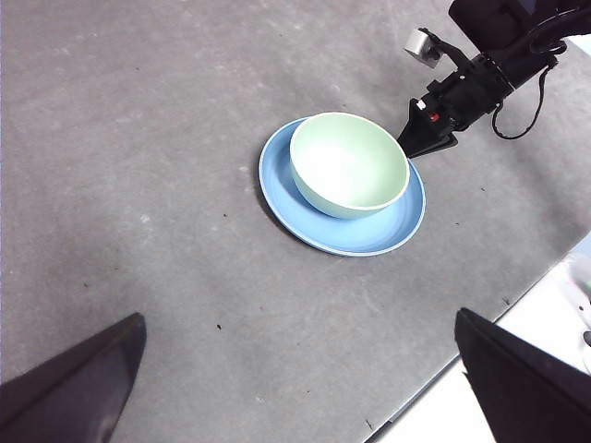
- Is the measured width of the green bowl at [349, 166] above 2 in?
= Yes
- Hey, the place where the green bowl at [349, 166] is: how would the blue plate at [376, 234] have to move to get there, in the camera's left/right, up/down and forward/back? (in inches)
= left: 1.0; up: 3.3; forward: 2.0
